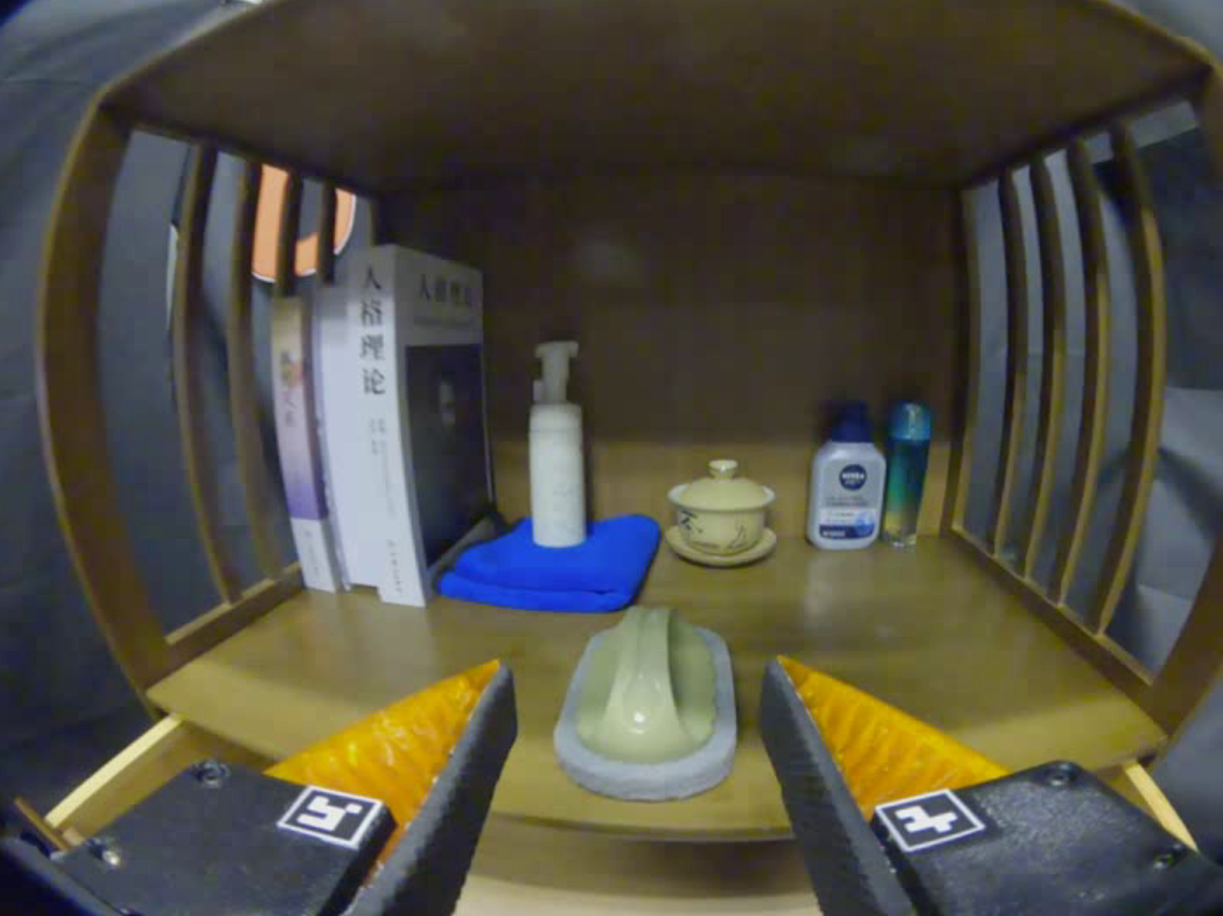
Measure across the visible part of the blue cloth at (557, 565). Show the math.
True size ≈ 14.3 cm
Endpoints: (448, 571), (650, 561)
Size in pixels = √((650 - 448)² + (571 - 561)²) = 202 px
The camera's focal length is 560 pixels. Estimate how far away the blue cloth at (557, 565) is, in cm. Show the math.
Depth = focal length × true size / size in pixels = 560 × 14.3 / 202 = 39.6 cm
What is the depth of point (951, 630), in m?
0.295
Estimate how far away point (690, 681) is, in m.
0.209
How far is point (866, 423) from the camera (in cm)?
43.0
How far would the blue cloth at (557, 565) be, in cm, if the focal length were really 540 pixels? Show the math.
Depth = focal length × true size / size in pixels = 540 × 14.3 / 202 = 38.2 cm
